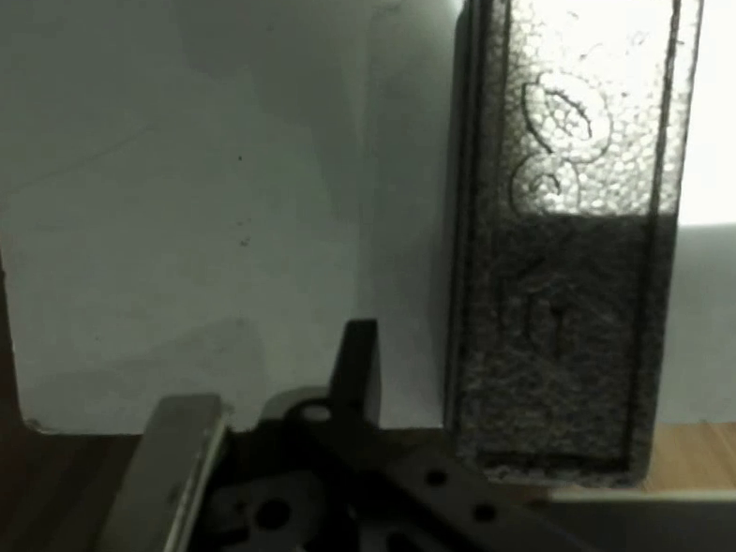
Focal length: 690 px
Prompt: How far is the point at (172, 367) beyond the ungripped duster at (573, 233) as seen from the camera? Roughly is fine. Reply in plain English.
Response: I'd say 52 millimetres.

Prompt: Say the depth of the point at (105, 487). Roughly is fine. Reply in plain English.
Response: Roughly 448 millimetres from the viewpoint.

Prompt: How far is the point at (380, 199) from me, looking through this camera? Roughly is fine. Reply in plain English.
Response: About 186 millimetres.

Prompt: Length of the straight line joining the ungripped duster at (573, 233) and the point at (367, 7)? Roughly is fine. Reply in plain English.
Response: The distance is about 78 millimetres.

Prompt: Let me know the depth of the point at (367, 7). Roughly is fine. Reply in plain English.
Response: Somewhere near 175 millimetres.

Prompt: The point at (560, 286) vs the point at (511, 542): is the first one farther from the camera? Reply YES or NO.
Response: YES

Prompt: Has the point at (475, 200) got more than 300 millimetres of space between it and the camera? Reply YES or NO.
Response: NO

